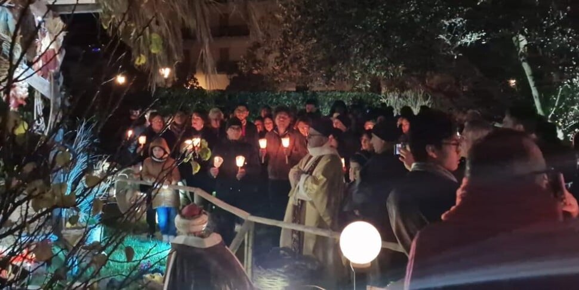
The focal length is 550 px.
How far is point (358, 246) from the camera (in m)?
3.490
